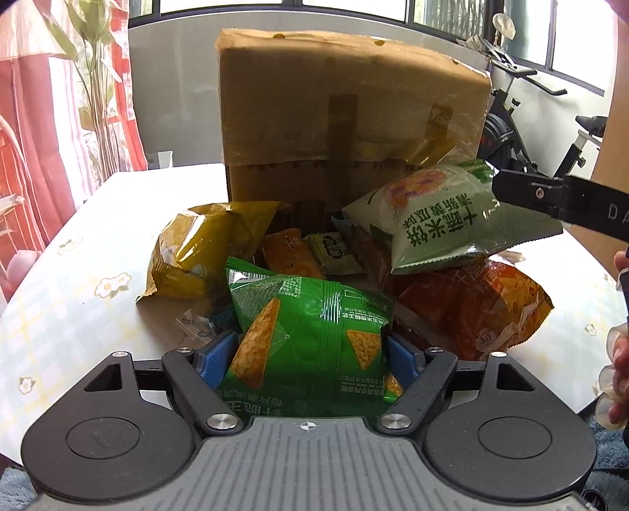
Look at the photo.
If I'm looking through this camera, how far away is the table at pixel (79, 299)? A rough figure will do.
Approximately 10 inches.

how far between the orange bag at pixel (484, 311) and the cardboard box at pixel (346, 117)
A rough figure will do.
Approximately 8 inches.

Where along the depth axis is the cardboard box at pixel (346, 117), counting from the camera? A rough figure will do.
Approximately 10 inches.

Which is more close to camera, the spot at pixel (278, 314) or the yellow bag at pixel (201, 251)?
The spot at pixel (278, 314).

